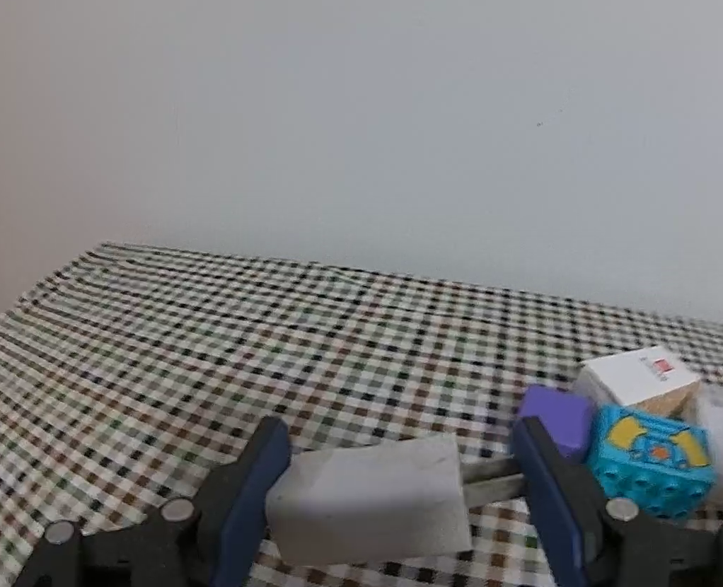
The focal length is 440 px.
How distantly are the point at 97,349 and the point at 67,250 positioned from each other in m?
0.290

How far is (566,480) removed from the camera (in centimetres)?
7.6

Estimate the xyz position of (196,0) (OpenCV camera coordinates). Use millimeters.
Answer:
(-144, -245, 281)

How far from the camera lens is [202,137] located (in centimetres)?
34.2

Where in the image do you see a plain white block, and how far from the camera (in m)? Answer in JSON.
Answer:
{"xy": [371, 496], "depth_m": 0.087}

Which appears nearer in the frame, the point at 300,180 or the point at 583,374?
the point at 583,374

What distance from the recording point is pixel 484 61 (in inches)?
10.19

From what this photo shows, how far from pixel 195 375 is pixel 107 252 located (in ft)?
0.774

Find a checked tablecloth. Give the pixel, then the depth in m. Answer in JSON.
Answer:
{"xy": [201, 368], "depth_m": 0.248}

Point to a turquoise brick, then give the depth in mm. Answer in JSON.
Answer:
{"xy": [654, 460], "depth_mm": 147}

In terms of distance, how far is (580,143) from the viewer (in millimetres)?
266

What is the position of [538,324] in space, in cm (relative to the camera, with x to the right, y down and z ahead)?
(12.7, 2.2, 29.2)

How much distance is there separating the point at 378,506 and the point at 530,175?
0.885ft

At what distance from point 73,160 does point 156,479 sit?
38.8 centimetres

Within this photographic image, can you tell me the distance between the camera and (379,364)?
0.842ft

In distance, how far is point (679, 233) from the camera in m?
0.268

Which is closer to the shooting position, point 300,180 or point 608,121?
point 608,121

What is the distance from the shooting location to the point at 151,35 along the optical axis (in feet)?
0.996

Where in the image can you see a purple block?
[554, 418]

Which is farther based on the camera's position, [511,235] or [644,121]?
[511,235]

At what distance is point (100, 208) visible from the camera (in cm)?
40.5
